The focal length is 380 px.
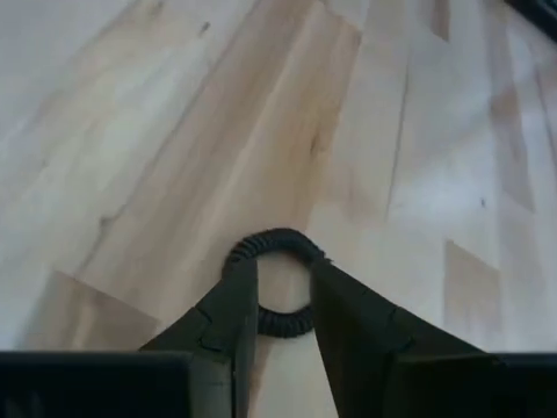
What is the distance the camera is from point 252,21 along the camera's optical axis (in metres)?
0.24

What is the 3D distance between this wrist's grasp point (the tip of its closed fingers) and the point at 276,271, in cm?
5.4

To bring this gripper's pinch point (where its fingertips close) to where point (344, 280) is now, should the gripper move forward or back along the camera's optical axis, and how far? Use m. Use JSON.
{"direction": "back", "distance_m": 0.019}

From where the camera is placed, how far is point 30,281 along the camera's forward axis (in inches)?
4.58

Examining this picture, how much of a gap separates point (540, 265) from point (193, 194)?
9.61 inches

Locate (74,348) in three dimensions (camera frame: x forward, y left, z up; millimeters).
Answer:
(114, 65, -45)

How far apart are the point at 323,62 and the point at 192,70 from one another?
3.91 inches

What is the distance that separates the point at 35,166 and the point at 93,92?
45 millimetres

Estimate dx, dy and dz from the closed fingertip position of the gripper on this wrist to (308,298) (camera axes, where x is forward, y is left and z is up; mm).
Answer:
(55, -10, -19)

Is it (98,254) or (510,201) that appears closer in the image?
(98,254)

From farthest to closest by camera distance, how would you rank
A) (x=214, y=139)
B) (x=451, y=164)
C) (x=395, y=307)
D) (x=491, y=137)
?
(x=491, y=137)
(x=451, y=164)
(x=214, y=139)
(x=395, y=307)

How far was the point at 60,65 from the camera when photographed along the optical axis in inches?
6.18

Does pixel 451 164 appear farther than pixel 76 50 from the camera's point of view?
Yes

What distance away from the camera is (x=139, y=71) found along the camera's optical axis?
0.18m

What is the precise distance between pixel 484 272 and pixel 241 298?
20.4cm

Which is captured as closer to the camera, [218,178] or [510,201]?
[218,178]

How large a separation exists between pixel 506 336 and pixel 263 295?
0.15 m

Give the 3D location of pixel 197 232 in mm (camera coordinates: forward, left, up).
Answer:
(154, 34, -10)

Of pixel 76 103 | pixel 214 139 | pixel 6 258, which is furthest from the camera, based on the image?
pixel 214 139

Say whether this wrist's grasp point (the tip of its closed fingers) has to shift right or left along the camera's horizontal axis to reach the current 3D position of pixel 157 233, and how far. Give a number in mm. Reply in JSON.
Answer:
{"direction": "left", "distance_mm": 50}

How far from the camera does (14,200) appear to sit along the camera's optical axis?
0.12 m

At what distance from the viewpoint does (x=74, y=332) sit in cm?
11.6

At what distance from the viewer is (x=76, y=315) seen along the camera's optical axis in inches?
4.67

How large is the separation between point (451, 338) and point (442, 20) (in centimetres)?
40.7

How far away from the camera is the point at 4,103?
13.8 cm

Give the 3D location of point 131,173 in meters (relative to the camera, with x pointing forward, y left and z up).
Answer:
(0.151, 0.061, 0.015)

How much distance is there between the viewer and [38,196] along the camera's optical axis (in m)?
0.13
